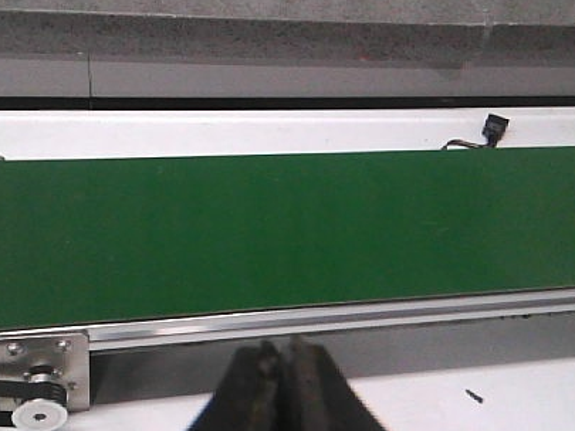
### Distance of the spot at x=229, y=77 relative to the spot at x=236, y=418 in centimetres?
My estimate is 59.4 centimetres.

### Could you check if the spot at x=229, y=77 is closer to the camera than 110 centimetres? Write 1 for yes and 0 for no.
1

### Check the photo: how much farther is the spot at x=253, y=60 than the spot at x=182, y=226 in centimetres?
Close to 21.6 centimetres.

